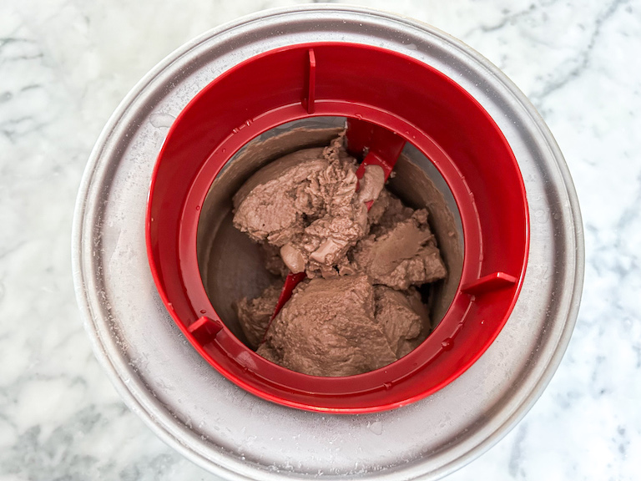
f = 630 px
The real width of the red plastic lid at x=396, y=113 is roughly 0.110 m.
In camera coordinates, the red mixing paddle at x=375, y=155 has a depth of 0.214 m.
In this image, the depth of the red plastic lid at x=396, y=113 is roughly 0.196 m.
